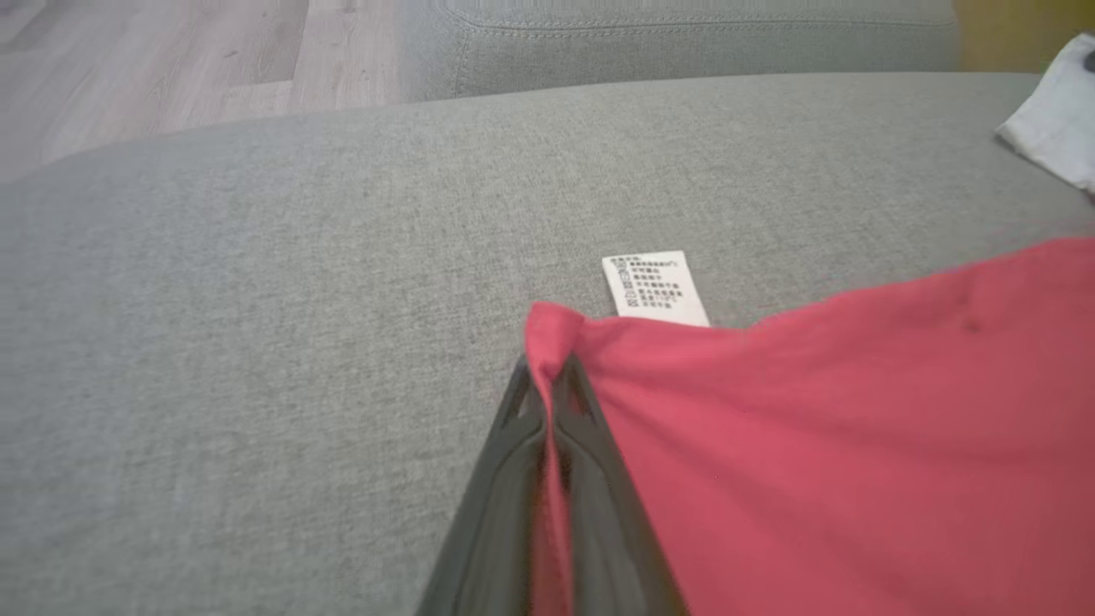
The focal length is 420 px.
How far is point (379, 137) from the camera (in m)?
0.169
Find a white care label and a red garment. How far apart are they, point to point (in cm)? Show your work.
White care label: pixel (652, 285), depth: about 12.1 cm
Red garment: pixel (857, 437), depth: about 9.7 cm
Offset across the image: about 5.7 cm
Depth offset = 12.1 - 9.7 = 2.4 cm
Straight-line distance = sqrt(offset across the image^2 + depth offset^2) = sqrt(5.7^2 + 2.4^2) = 6.2 cm
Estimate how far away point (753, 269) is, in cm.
12.5
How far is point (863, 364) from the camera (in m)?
0.107
